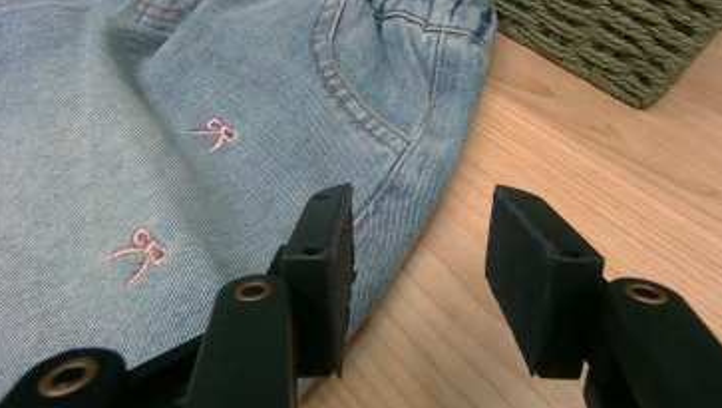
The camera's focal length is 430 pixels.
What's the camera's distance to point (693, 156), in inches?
7.5 in.

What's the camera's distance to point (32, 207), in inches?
6.2 in.

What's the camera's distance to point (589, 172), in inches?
7.3 in.

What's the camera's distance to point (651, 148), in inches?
7.6 in.

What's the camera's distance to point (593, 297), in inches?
2.9 in.

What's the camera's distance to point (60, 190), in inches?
6.3 in.

